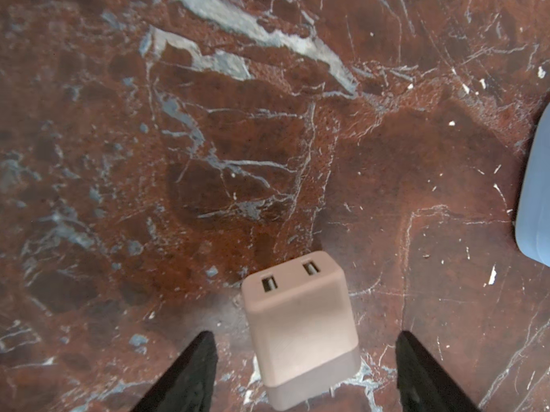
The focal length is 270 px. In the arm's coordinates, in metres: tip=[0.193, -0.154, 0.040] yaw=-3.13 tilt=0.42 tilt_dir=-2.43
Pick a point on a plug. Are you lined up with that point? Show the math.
Plug: pixel (296, 296)
Going straight down, the gripper lands at: (297, 334)
Gap right in the image ≈ 0.000 m
Gap up in the image ≈ 0.014 m
Image right, in the arm's axes = (cos(yaw), sin(yaw)) = (cos(-3.13), sin(-3.13)) = (-1.000, -0.012)
Image up, in the arm's axes = (-sin(yaw), cos(yaw)) = (0.012, -1.000)
Move = gap right × image right + gap up × image up = 0.000 × (-1.000, -0.012) + 0.014 × (0.012, -1.000) = (0.000, -0.014) m
Goal = tip + move = (0.193, -0.154) + (0.000, -0.014) = (0.193, -0.168) m
Distance to move = √(0.000² + (-0.014)²) = 0.014 m
Lined up (within 0.02 m)? 0.014 < 0.02, so yes
